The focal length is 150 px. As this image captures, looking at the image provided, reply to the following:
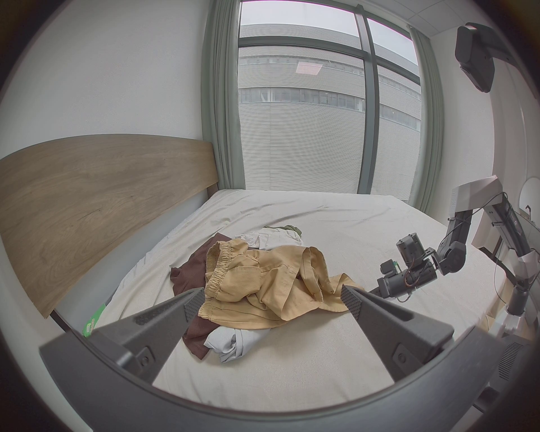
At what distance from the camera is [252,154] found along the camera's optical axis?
1.412 m

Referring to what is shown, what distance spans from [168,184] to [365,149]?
1810 millimetres

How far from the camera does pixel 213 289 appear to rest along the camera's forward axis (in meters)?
0.268

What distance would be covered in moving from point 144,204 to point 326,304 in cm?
76.0

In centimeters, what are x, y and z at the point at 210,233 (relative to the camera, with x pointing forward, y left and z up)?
(64.8, 27.5, -8.3)

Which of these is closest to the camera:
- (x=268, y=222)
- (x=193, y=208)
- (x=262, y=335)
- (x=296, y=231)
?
(x=262, y=335)

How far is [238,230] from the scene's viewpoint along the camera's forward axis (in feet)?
2.256

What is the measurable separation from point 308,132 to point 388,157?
3.159 ft

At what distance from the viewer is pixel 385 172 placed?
134.9cm

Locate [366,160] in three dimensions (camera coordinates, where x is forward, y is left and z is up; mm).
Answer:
(1349, -1059, 601)

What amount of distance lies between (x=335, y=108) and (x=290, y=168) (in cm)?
80.3

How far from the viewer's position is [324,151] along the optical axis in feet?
4.549

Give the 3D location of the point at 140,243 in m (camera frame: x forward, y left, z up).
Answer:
(0.502, 0.565, -0.120)

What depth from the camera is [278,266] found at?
1.031ft

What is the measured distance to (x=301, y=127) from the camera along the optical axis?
130.6cm

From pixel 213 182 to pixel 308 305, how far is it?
127.6 cm

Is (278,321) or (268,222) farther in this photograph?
(268,222)

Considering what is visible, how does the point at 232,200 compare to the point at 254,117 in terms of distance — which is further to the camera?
the point at 254,117

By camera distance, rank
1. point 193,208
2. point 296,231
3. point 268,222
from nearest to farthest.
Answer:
1. point 296,231
2. point 268,222
3. point 193,208

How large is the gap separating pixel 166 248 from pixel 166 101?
0.865 m

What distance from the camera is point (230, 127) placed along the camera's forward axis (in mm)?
1151

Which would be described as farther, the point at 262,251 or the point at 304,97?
the point at 304,97

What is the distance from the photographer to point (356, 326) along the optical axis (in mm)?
268
